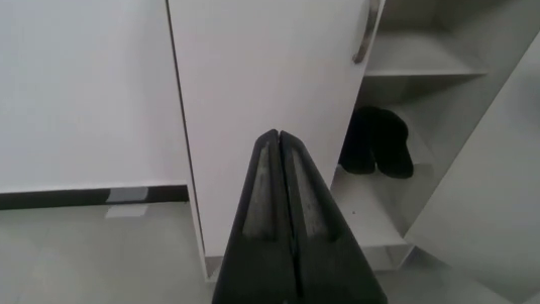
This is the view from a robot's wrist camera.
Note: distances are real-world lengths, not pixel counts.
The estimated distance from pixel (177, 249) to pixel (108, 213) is 22.1 centimetres.
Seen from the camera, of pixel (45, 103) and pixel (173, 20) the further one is pixel (45, 103).
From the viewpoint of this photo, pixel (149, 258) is 78.4 centimetres away.
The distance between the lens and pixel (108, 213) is 85.1 centimetres.
